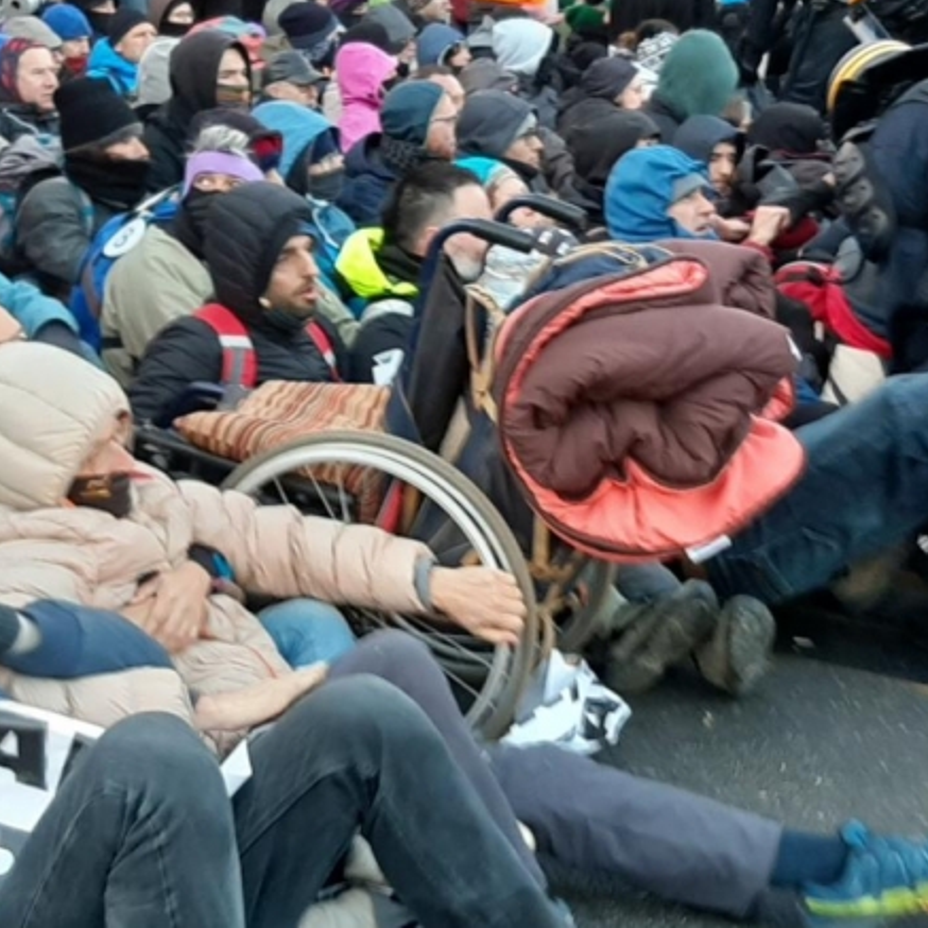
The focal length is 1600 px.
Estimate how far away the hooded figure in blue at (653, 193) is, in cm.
483.6
